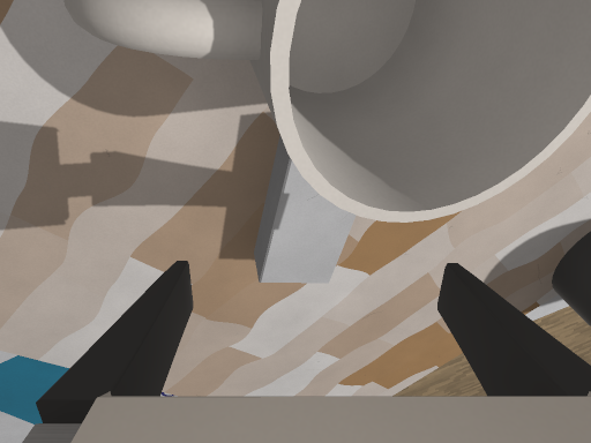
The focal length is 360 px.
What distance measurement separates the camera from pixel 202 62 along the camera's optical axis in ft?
0.433

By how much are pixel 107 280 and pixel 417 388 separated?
2286 millimetres

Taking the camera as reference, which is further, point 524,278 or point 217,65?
point 524,278

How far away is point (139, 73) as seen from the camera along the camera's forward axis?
13.0cm

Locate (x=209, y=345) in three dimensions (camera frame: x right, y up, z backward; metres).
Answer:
(-0.055, -0.080, -0.234)

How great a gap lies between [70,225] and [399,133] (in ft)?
0.471

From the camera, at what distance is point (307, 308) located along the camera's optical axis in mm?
232

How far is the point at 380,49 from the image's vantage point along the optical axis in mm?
138

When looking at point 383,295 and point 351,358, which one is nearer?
point 383,295

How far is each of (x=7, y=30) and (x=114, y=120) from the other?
39 mm

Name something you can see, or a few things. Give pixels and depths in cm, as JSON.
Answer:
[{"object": "mug", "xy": [389, 87], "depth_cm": 13.1}, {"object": "box", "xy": [298, 228], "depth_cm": 15.9}]

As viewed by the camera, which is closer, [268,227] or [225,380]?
[268,227]

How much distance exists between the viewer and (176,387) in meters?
0.255

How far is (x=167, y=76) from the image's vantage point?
132 mm

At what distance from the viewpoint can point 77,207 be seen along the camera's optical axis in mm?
156

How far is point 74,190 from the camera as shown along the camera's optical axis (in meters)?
0.152

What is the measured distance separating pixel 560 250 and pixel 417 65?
202mm

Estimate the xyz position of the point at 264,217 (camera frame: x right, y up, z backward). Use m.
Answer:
(-0.014, 0.002, -0.172)
